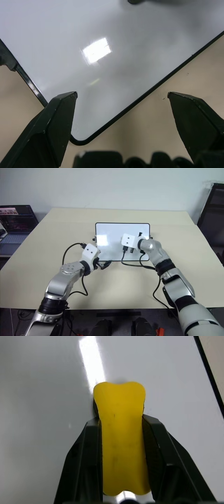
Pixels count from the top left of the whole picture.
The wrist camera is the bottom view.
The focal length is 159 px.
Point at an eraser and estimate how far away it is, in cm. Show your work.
Position in the image: (121, 432)
Opposite edges: (119, 384), (124, 490)
Span in the image = sqrt((124 - 119)**2 + (490 - 384)**2) = 106 px
Real span ~ 6.1 cm
Depth = focal length * real span / span in the image = 159 * 6.1 / 106 = 9.2 cm
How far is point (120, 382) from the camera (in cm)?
12.3
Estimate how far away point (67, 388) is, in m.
0.117
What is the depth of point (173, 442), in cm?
7.1
